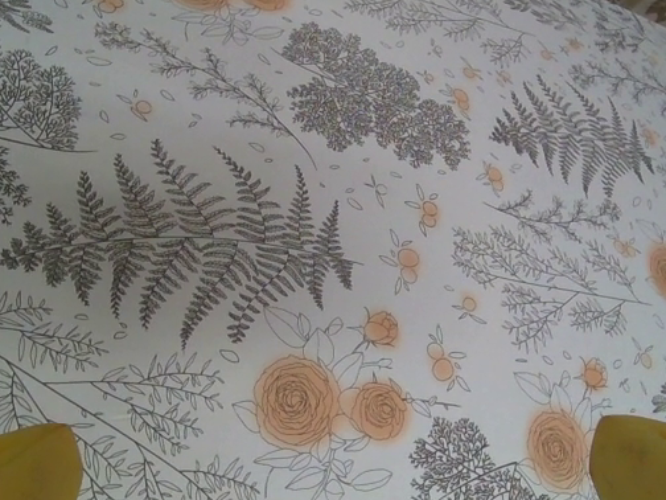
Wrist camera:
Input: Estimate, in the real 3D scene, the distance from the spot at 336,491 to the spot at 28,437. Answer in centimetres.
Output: 16.5
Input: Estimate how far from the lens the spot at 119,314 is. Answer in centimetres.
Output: 21.3
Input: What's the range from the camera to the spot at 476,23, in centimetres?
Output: 38.3
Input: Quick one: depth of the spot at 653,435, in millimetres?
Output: 80
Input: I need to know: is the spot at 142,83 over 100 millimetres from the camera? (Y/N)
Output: Y.
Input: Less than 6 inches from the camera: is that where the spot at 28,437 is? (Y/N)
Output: Y.
